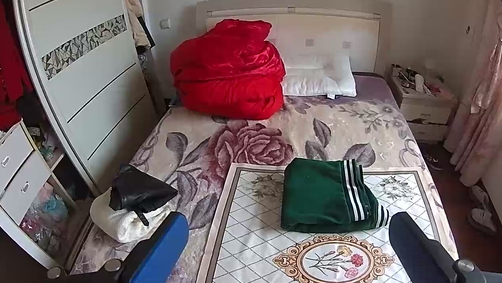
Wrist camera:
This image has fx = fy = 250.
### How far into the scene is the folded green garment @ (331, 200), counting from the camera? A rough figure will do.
76 centimeters.

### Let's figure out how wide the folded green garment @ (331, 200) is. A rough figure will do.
31 centimeters.

